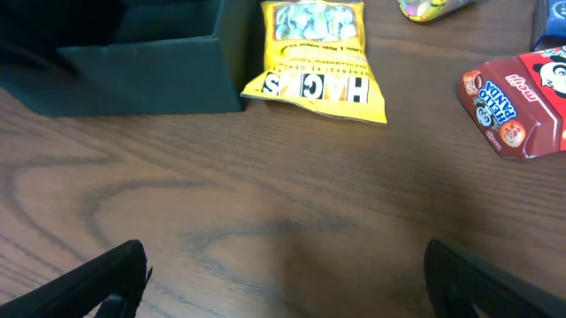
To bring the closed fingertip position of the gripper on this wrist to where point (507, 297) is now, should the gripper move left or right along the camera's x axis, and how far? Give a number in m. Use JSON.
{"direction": "right", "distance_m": 0.049}

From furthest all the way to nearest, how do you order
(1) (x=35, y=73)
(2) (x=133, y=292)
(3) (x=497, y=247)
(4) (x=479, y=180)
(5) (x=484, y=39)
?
(5) (x=484, y=39) → (1) (x=35, y=73) → (4) (x=479, y=180) → (3) (x=497, y=247) → (2) (x=133, y=292)

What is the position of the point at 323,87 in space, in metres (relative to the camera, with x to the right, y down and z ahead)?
(0.034, -0.056, 0.226)

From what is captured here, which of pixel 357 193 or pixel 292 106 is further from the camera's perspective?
pixel 292 106

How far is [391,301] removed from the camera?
0.545 feet

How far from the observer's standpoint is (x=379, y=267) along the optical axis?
17.6cm

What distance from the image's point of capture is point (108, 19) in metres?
0.338

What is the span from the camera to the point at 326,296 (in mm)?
171

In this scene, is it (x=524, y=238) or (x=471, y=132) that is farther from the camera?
(x=471, y=132)

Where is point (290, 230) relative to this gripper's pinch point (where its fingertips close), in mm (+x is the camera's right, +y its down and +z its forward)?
(7, 14, 100)

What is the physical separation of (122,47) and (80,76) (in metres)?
0.056

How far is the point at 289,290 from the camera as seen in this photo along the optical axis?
0.574 feet

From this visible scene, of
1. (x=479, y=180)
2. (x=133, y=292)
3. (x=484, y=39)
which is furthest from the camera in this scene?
(x=484, y=39)

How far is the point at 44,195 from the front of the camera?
0.229 m

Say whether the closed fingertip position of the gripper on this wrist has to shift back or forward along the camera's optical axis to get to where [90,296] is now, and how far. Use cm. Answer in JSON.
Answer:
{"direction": "back", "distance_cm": 2.6}

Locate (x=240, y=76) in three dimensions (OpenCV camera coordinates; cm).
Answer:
(-3.4, -7.0, 24.6)

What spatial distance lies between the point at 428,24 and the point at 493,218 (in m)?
0.208

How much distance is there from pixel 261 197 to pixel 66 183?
16.3cm

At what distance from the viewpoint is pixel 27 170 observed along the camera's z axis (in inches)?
9.62

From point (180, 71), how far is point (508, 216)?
0.800 feet

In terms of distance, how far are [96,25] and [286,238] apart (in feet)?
1.067

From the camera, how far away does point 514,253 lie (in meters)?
0.173

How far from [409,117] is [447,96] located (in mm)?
41

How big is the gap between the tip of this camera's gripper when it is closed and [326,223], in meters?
0.105

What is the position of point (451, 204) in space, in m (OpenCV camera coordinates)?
(0.116, 0.032, 0.193)

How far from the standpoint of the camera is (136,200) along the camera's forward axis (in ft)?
0.716

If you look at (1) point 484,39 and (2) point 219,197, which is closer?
(2) point 219,197
